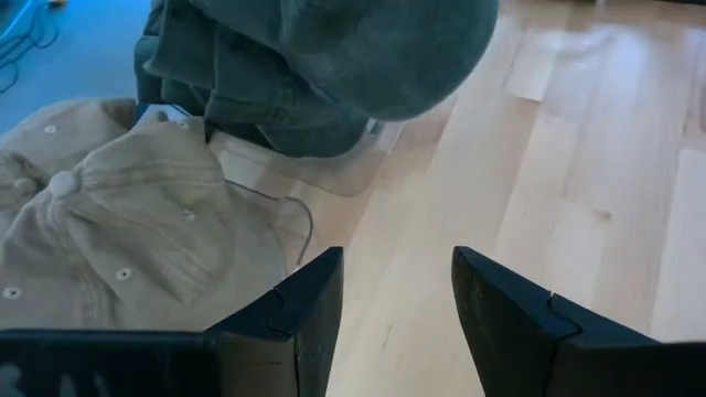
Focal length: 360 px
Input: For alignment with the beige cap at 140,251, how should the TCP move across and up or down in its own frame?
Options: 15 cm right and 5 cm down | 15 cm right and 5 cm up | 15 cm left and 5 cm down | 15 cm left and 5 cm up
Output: 15 cm left and 5 cm down
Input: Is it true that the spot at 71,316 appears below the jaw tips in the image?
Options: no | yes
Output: yes
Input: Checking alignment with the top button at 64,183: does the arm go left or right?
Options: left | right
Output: left
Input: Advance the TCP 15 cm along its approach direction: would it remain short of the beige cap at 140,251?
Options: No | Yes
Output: No
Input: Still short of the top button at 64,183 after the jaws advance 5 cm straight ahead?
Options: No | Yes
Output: Yes
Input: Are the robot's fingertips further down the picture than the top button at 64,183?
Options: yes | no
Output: yes
